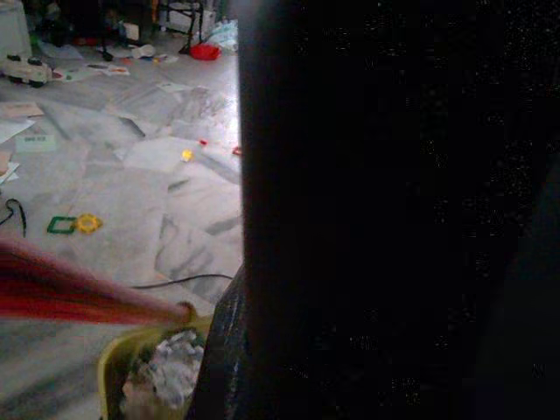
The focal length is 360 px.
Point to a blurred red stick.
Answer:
[78, 298]

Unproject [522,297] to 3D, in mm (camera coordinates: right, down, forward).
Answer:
(39, 14, 57)

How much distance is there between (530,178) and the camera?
0.05 metres

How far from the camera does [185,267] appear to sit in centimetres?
105.0

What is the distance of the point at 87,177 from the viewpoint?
128.5 cm

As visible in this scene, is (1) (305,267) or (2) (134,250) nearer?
(1) (305,267)

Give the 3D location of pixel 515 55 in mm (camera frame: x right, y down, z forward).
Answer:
(33, -21, 49)

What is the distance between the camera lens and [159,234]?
113.3cm

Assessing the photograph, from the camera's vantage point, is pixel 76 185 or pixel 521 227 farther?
pixel 76 185

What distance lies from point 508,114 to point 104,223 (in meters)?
1.23

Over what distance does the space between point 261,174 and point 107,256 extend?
1105 millimetres

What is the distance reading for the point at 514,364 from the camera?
2.26 inches

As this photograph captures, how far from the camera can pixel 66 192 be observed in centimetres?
120.7

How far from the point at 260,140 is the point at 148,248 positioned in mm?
1111

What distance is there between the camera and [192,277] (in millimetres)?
1026

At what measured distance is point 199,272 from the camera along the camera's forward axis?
1045 mm

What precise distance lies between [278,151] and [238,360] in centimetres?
4.0
